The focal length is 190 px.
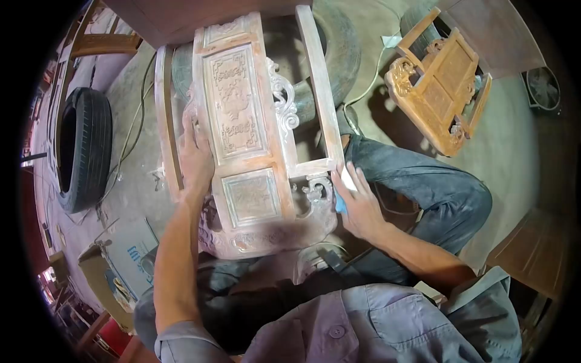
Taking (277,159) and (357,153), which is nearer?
(277,159)

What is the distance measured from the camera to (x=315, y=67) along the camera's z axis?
1.121ft

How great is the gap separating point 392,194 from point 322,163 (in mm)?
369

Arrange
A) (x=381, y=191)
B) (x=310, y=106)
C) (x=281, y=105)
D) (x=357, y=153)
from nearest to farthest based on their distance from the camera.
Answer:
1. (x=281, y=105)
2. (x=310, y=106)
3. (x=357, y=153)
4. (x=381, y=191)

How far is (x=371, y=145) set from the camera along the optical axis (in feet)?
1.507

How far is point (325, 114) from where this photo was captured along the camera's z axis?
0.373 meters

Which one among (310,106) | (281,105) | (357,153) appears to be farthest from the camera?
(357,153)

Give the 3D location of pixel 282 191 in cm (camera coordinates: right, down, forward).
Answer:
(-4.9, 1.1, 38.9)

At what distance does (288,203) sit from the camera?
0.394 meters

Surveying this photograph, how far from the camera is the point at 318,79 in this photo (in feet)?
1.154

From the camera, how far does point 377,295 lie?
0.221 m

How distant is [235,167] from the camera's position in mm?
382

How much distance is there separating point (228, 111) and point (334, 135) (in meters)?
0.235

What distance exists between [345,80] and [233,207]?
0.404 meters

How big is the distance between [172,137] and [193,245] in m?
0.273

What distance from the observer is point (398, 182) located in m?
0.421

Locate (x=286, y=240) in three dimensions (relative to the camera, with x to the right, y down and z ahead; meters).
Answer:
(-0.043, 0.123, 0.406)

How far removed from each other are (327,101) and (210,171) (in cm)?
28.9

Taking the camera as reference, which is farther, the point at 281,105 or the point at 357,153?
the point at 357,153

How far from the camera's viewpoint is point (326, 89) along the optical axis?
0.361 metres

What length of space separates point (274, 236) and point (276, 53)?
0.589 meters

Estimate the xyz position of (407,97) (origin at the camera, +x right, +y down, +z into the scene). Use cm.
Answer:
(29.3, -25.2, 43.1)
